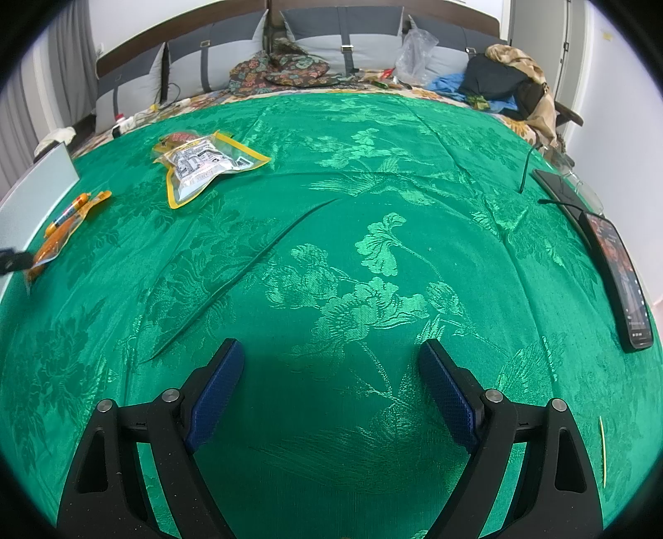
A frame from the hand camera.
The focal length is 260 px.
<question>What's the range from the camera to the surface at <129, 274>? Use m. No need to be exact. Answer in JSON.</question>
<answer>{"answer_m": 0.15}</answer>
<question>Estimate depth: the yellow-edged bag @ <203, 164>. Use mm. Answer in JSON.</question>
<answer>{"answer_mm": 203}</answer>
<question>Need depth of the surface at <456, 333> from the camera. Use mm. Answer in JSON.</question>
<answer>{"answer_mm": 122}</answer>
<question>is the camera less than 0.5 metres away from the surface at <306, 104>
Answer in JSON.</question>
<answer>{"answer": true}</answer>
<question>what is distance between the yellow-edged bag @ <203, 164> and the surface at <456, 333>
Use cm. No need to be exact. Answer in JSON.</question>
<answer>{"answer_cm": 24}</answer>
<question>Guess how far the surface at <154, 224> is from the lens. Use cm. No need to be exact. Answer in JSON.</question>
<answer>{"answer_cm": 18}</answer>
